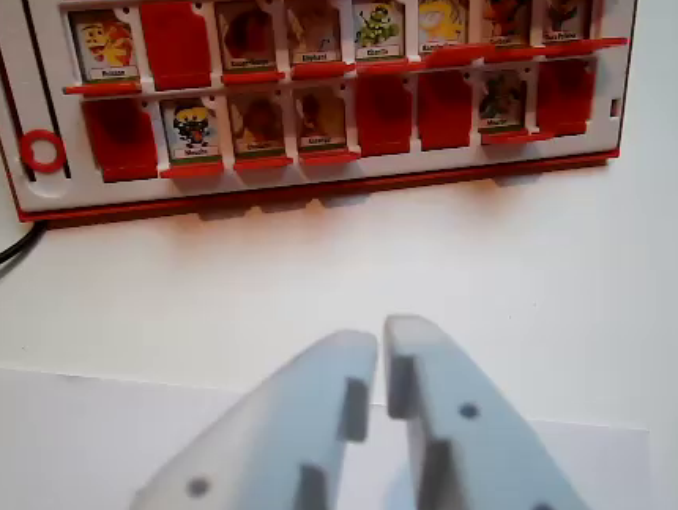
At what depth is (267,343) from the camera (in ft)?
0.822

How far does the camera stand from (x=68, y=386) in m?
0.235

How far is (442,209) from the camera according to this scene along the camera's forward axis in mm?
290

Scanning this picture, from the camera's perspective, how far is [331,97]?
271mm

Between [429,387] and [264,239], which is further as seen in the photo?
[264,239]

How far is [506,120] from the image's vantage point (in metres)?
0.291

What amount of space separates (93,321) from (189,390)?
5.7 cm

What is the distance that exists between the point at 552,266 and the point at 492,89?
0.095m

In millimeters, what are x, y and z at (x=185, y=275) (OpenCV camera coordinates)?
(-75, 10, 264)

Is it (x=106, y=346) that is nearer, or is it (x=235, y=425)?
(x=235, y=425)

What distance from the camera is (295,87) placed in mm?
264

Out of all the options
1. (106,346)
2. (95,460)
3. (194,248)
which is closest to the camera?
(95,460)

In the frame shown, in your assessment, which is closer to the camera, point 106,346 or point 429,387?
point 429,387

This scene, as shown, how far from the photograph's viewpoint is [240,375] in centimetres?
24.3

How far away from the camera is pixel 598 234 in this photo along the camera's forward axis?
288 millimetres

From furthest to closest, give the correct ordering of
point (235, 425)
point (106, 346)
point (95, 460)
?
1. point (106, 346)
2. point (95, 460)
3. point (235, 425)

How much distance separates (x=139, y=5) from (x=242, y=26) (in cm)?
4.4

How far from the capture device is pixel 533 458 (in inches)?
2.78

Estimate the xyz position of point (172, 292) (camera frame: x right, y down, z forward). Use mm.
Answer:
(-80, 18, 259)

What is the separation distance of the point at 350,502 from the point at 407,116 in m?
0.181

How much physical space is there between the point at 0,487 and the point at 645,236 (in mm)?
322

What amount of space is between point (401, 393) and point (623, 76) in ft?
0.846

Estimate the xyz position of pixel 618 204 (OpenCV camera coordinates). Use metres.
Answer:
(0.149, -0.027, 0.297)
